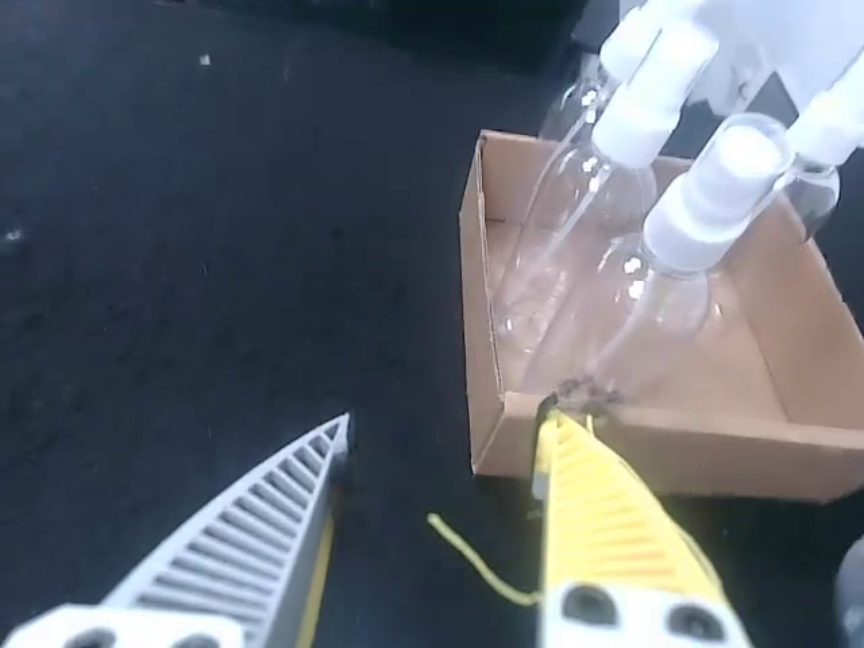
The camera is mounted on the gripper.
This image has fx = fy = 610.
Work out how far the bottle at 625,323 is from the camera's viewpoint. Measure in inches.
7.6 in.
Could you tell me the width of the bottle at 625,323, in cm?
3.2 cm.
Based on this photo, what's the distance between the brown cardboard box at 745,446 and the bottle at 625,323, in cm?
7.5 cm.
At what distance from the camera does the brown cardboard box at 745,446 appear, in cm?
22.3 cm.
